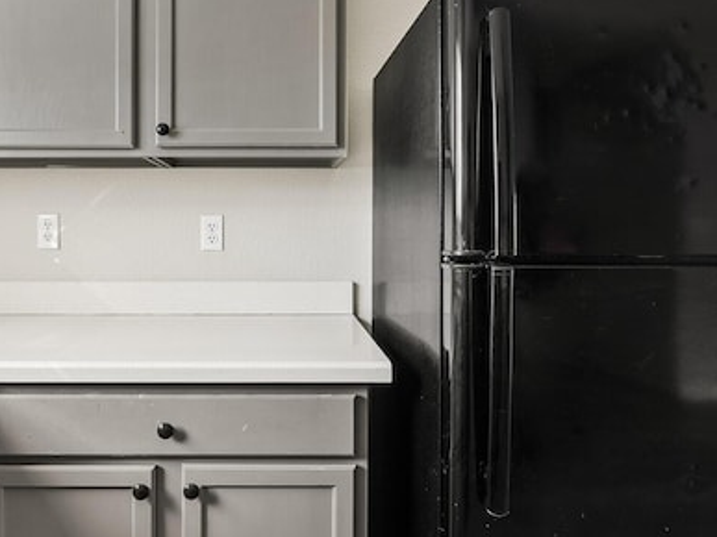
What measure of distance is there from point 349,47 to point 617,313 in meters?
1.35

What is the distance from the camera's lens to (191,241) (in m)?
2.29

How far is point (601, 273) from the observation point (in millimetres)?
1273

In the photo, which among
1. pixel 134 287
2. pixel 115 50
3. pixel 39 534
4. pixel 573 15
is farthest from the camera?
pixel 134 287

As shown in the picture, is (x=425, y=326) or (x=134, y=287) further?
(x=134, y=287)

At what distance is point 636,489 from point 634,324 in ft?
0.92

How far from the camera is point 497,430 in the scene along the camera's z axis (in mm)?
1244

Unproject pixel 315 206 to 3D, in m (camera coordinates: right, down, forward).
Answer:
(-0.14, -0.20, 2.32)

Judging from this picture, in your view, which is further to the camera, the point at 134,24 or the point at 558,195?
the point at 134,24

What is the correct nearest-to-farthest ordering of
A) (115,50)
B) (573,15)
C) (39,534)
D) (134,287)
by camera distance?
(573,15)
(39,534)
(115,50)
(134,287)

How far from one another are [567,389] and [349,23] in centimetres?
146

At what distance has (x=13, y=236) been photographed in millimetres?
2247

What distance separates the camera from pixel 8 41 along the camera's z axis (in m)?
1.87

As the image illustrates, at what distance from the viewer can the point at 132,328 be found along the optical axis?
2.03 meters

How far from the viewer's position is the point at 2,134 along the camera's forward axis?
1887 millimetres

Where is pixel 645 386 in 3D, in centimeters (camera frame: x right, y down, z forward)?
(48, 20, 129)

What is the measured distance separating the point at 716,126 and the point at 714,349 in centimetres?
38

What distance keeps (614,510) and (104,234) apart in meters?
1.64

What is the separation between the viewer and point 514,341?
126cm

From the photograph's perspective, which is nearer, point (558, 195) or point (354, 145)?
point (558, 195)

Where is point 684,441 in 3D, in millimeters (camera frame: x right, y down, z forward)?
(552, 293, 1308)

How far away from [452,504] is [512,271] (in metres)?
0.41

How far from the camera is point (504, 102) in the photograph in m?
1.22
